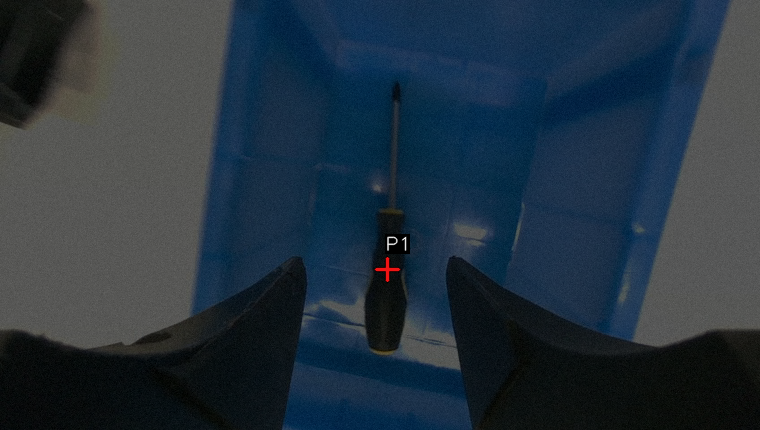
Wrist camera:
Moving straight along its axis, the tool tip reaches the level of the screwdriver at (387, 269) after 3.5 cm.
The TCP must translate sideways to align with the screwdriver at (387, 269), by 0.5 cm right.
